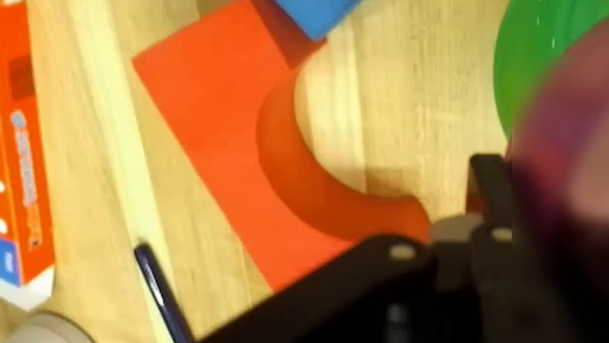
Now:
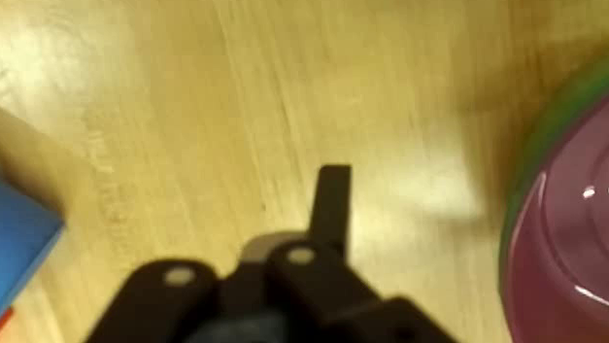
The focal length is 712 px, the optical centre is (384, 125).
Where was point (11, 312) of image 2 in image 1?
[330, 37]
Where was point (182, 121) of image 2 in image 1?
out of view
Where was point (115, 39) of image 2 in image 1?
out of view
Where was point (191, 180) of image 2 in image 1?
out of view
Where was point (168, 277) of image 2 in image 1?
on the gripper
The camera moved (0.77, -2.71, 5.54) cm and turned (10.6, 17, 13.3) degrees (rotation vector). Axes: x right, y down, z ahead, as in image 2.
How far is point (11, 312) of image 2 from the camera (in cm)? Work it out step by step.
Match in image 1: (330, 37)
Lens distortion: small
Corrected for the turn = (330, 37) rotated by (-10.6, -17, -13.3) degrees = (103, 209)
Disparity in y = 209 - 312 = -103 px
Pixels from centre = 209 - 125 = 84 px
Depth = (focal length · move down - pixels from centre · move ahead) / disparity = (712 · (-2.71) - 84 · 5.54) / (-103) = (-1929.52 - 465.36) / (-103) = -2394.88 / (-103) = 23.3 cm
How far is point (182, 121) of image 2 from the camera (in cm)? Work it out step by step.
Match in image 1: out of view, so can't triangulate
Depth ≈ 21.9 cm
